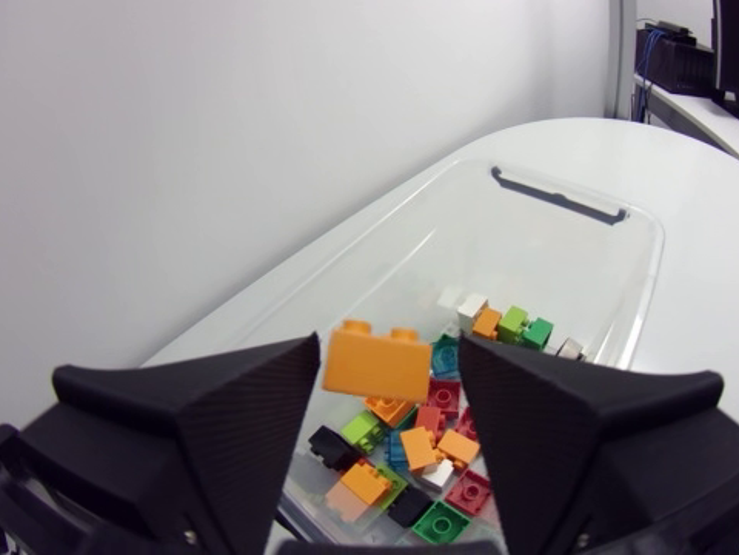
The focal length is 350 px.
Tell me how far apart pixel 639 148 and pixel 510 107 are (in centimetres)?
33.3

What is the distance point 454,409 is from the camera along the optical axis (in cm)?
29.1

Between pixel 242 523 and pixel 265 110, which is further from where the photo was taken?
pixel 265 110

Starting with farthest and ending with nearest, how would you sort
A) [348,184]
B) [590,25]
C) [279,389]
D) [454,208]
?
[590,25], [348,184], [454,208], [279,389]

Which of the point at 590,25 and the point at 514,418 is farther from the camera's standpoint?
the point at 590,25

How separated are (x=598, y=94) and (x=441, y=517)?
150.7 cm

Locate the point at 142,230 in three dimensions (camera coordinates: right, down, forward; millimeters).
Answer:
(-287, -53, 371)

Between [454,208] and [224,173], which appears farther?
[224,173]

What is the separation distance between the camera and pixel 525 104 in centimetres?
76.0

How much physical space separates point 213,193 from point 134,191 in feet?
0.352

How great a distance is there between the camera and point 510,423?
70 mm

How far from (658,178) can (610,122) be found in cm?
26.4

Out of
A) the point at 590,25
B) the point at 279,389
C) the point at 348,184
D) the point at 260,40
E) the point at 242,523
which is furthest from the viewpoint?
the point at 590,25

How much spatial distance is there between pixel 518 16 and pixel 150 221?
85.1 centimetres

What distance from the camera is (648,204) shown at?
1.417 ft

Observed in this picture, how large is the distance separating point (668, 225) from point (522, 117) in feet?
1.709

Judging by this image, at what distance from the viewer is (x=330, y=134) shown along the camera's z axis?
19.03 inches

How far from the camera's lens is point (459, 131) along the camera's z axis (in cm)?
66.0

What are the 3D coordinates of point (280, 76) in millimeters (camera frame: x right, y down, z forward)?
(-119, -258, 389)

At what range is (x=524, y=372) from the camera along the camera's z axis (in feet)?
0.212

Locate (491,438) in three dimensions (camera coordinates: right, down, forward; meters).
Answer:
(0.031, 0.042, 0.080)

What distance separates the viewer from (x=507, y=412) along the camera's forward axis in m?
0.072

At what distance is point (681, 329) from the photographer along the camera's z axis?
11.17 inches
